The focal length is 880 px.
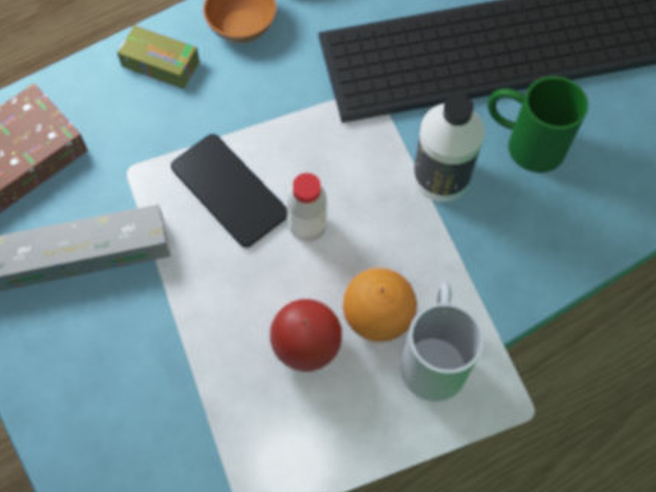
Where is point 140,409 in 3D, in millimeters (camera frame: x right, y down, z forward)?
(-193, 168, 904)

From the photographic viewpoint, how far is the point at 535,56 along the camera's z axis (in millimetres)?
1071

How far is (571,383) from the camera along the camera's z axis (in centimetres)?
159.5

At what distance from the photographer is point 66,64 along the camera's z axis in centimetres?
108.4

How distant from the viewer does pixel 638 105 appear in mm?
1064

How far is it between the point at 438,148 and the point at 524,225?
154mm

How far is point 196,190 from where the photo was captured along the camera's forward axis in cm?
100.1

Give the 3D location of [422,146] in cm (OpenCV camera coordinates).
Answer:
(10.0, -10.5, 93.6)

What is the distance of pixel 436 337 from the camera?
0.930 metres

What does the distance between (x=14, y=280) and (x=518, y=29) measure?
66.2 cm

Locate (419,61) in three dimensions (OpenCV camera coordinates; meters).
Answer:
(0.110, -0.222, 1.067)

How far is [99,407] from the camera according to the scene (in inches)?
35.58

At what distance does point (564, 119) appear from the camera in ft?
3.332

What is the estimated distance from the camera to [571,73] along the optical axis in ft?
3.494
